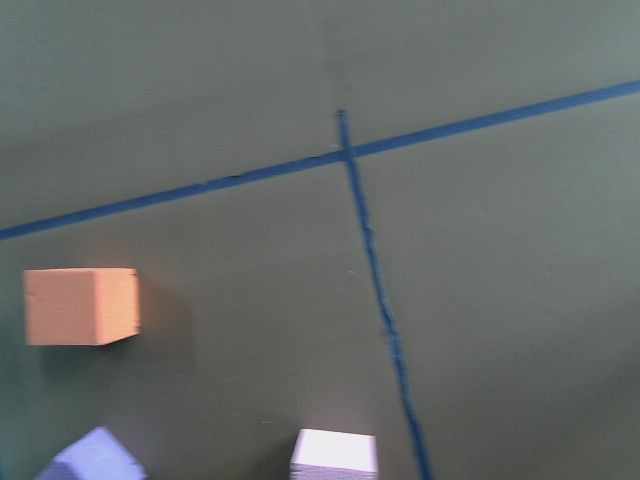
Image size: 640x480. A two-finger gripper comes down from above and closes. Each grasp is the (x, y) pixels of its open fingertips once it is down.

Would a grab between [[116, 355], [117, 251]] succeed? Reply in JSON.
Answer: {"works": true}

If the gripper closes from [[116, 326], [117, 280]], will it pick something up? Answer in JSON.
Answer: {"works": false, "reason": "too_narrow"}

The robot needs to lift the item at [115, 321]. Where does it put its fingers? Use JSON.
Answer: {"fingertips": [[68, 348], [105, 256]]}

